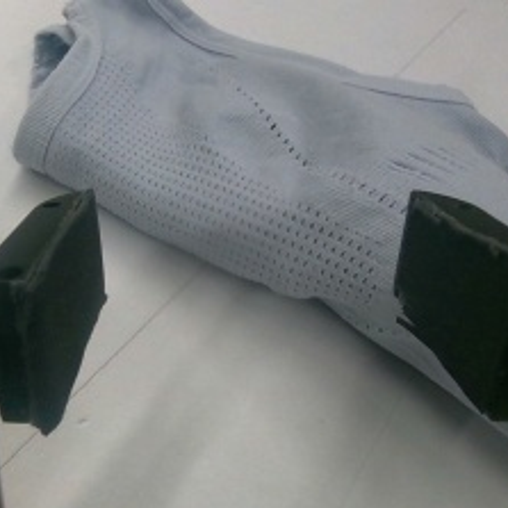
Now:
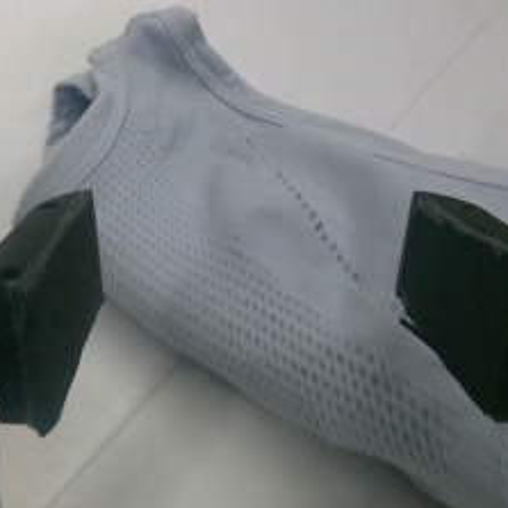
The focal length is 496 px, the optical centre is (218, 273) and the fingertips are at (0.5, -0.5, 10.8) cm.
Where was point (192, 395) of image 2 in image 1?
[207, 298]
